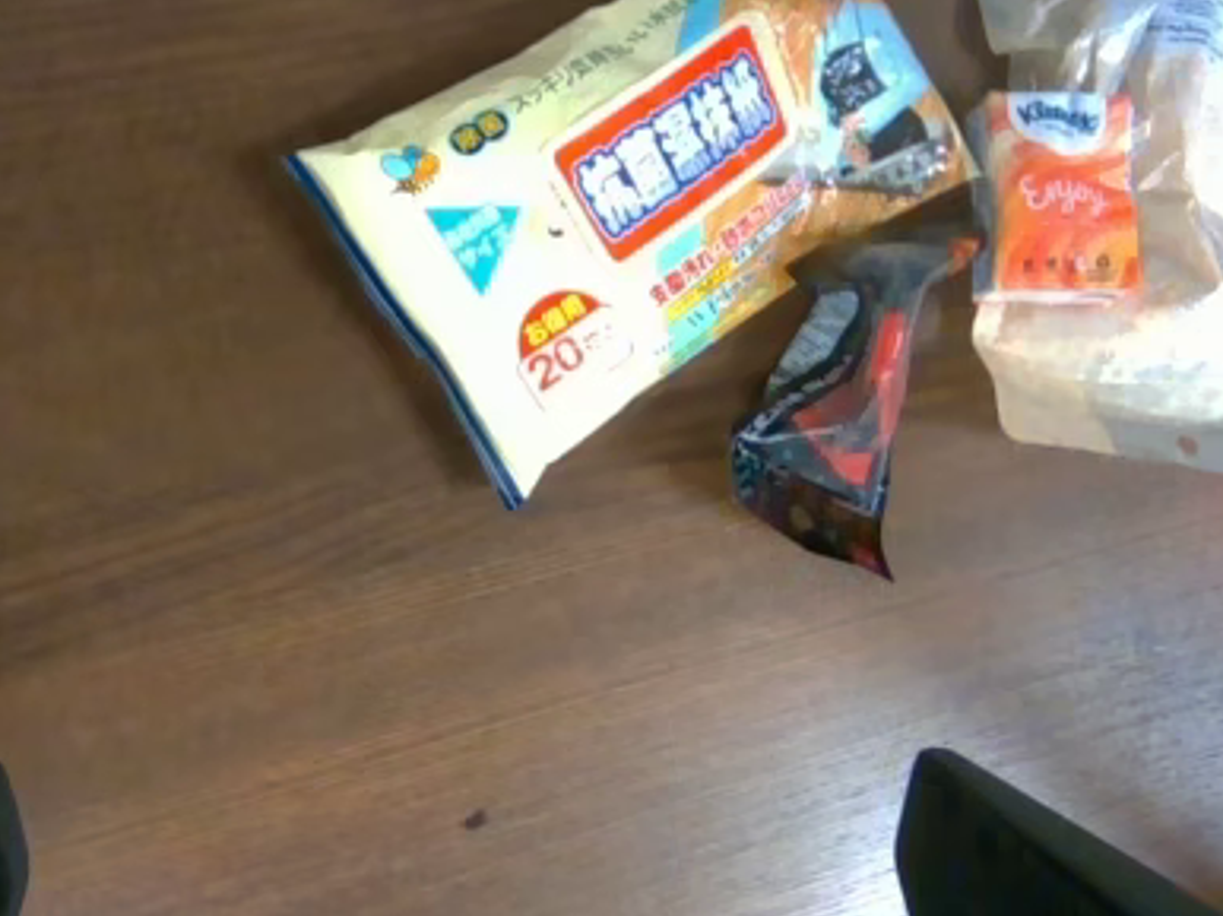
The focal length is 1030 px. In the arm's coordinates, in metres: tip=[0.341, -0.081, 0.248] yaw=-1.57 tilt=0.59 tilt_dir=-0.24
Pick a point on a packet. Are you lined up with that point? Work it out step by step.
Packet: pixel (575, 210)
Going straight down, the gripper lands at: (344, 632)
Offset right in the image ≈ 0.070 m
Offset up in the image ≈ 0.138 m
Image right, in the arm's axes = (cos(yaw), sin(yaw)) = (cos(-1.57), sin(-1.57)) = (0.001, -1.000)
Image up, in the arm's axes = (-sin(yaw), cos(yaw)) = (1.000, 0.001)
Move = offset right × image right + offset up × image up = 0.070 × (0.001, -1.000) + 0.138 × (1.000, 0.001) = (0.138, -0.070) m
New position = tip + move = (0.341, -0.081) + (0.138, -0.070) = (0.479, -0.151) m
Length of the move = √(0.138² + (-0.070)²) = 0.155 m
Lined up (within 0.02 m)? 0.155 ≥ 0.02, so no
